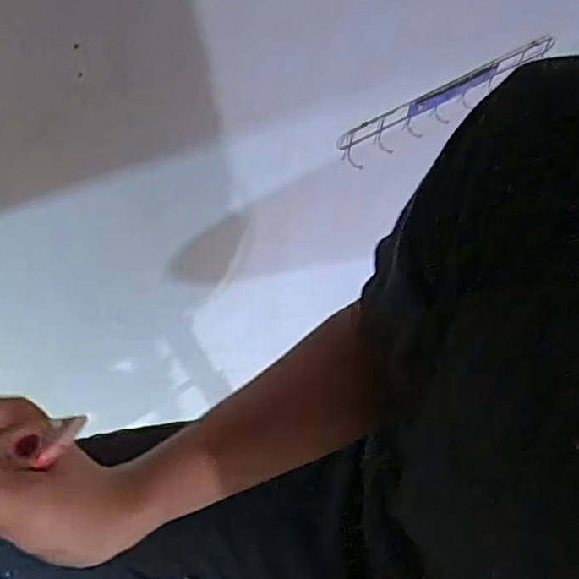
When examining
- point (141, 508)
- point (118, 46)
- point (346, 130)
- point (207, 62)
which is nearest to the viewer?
point (141, 508)

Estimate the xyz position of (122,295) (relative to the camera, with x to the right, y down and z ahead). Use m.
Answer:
(-0.245, 0.009, 0.940)

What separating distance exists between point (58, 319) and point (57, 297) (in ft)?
0.15

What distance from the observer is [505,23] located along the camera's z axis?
39.38 inches

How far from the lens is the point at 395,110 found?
1000mm

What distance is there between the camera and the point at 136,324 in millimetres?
1013

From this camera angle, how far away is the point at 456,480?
1.446ft

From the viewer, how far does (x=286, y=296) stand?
1.22 metres

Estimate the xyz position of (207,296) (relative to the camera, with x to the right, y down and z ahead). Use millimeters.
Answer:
(-138, 11, 1078)

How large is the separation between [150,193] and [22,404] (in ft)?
1.67

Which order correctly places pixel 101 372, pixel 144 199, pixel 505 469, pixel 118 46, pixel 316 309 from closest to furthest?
pixel 505 469 → pixel 118 46 → pixel 144 199 → pixel 101 372 → pixel 316 309

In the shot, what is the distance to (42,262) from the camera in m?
0.78

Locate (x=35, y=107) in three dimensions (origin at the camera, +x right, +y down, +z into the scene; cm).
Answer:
(-24.8, -17.7, 62.4)

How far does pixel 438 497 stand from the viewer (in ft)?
1.45

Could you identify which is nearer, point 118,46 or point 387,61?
point 118,46

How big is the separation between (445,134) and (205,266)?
46.5cm

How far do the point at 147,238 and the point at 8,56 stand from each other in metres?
0.33

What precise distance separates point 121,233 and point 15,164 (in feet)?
0.67

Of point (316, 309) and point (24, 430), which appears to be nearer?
point (24, 430)

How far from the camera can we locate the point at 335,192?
3.460 ft

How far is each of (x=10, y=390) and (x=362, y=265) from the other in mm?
662

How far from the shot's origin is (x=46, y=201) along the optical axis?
699 millimetres

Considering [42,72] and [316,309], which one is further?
[316,309]
